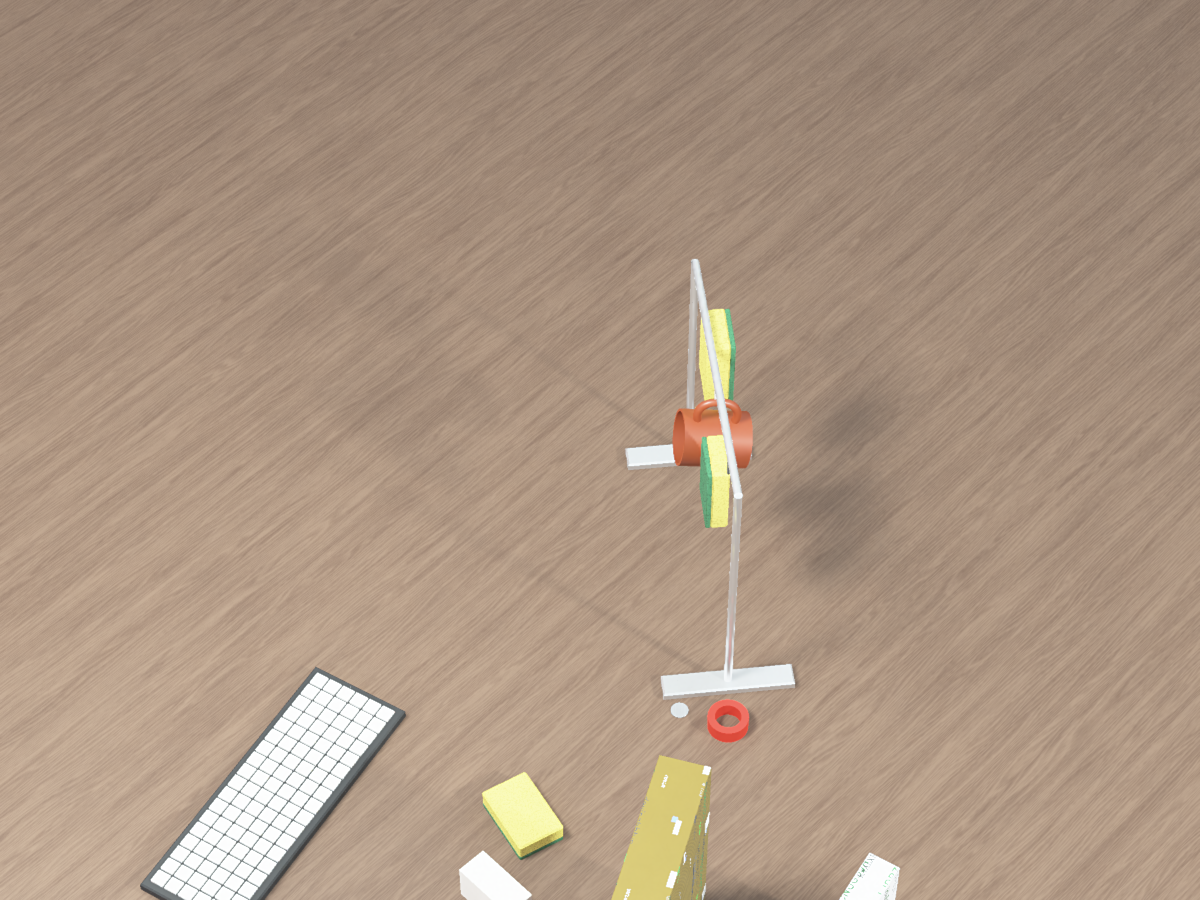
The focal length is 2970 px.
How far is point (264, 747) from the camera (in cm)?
351.8
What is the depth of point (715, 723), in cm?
353.7
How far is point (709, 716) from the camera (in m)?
3.544
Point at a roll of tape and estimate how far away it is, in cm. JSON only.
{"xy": [727, 710], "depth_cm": 356.2}
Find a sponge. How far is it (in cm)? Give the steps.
Pixel: (522, 816)
Endpoints: (501, 830), (545, 801)
Size in pixels = sqrt((545 - 501)^2 + (830 - 801)^2) = 53 px
Actual size: about 6.3 cm
Depth = focal length * actual size / size in pixels = 2970 * 6.3 / 53 = 353.0 cm
